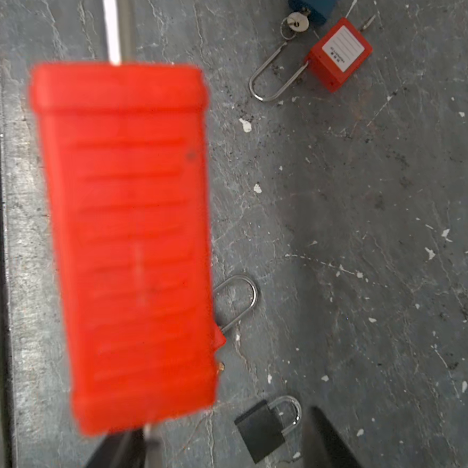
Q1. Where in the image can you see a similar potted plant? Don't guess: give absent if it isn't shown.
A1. absent

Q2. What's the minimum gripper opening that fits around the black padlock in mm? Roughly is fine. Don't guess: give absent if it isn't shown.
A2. 35

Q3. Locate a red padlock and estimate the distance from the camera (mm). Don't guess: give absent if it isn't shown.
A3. [129, 240], 46 millimeters

